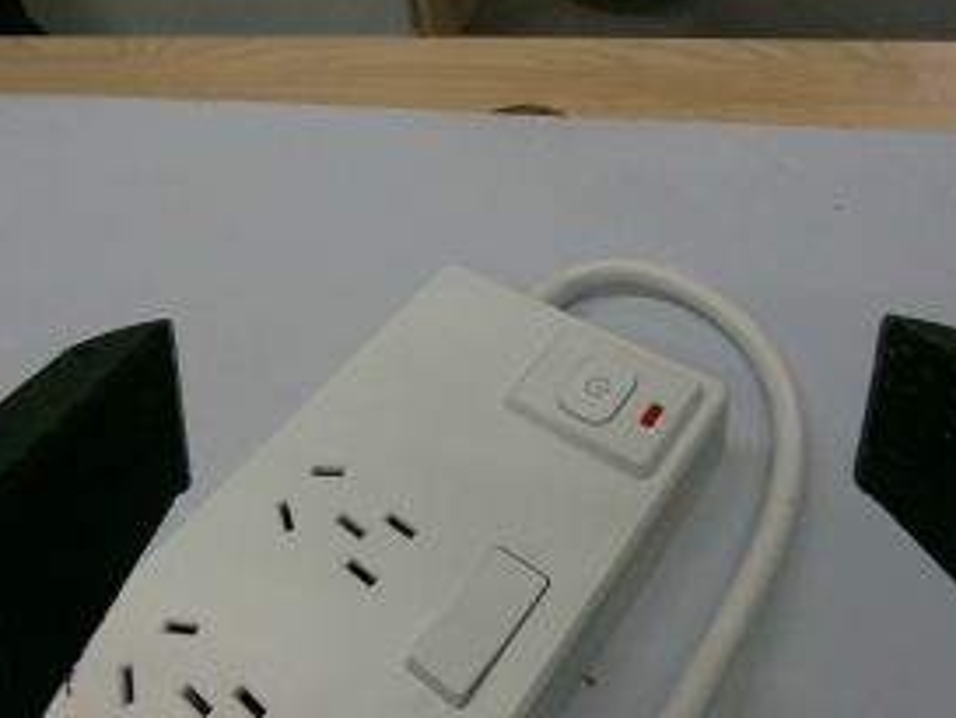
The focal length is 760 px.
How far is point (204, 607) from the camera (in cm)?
15.8
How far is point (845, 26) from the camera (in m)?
1.352
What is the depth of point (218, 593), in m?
0.159
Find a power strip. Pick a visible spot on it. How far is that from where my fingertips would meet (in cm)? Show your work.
Where the fingertips would meet: at (514, 341), depth: about 11.2 cm
Power strip: at (400, 576), depth: about 15.6 cm
Ahead = object depth - fingertip depth = 15.6 - 11.2 = 4.4 cm
Right of the fingertips: about -2.0 cm
Down from the fingertips: about 5.1 cm
Distance = sqrt(ahead^2 + right^2 + down^2) = sqrt(4.4^2 + (-2.0)^2 + 5.1^2) = 7.0 cm
